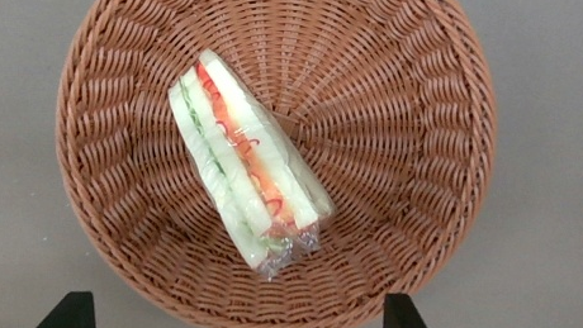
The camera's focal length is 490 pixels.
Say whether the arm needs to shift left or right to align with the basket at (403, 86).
right
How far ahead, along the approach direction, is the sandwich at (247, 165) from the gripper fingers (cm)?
12.4
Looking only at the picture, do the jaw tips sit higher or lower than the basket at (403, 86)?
lower
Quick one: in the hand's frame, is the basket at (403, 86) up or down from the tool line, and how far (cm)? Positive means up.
6.0
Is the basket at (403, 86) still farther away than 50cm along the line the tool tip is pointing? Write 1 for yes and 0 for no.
0
